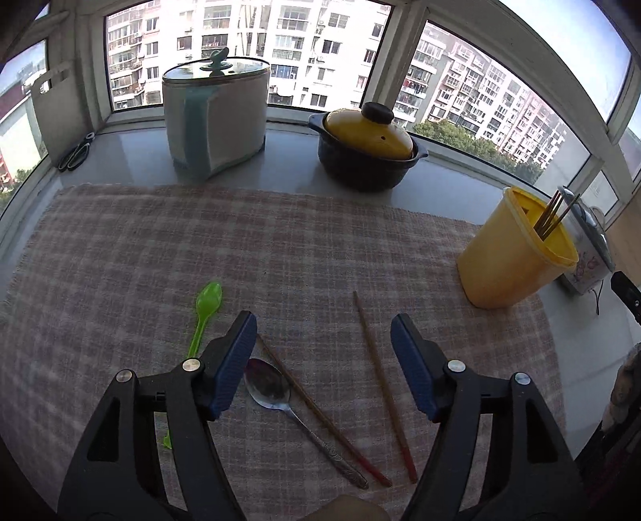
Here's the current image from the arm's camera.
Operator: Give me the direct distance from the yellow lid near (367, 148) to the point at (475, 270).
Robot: 8.5 inches
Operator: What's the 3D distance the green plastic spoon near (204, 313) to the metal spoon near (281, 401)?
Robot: 4.2 inches
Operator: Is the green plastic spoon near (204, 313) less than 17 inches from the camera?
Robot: Yep
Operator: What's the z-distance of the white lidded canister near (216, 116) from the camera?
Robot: 9.9 inches
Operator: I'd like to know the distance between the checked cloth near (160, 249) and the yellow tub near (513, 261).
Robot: 15.8 inches
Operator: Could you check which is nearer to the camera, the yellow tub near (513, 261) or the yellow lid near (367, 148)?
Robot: The yellow tub
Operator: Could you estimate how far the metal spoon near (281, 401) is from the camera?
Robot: 7.2 inches
